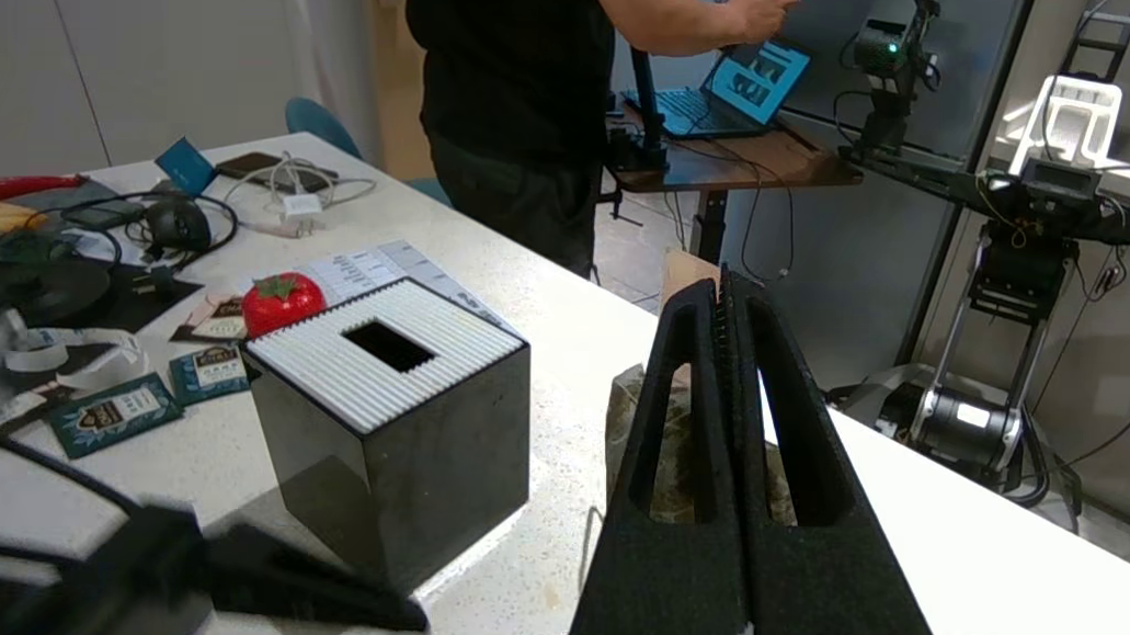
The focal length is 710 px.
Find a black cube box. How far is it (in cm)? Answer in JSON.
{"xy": [388, 381], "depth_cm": 44.9}
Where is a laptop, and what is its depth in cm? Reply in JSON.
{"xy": [725, 109], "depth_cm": 165.0}
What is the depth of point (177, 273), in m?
0.827
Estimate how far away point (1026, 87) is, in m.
1.508
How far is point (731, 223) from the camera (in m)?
1.933
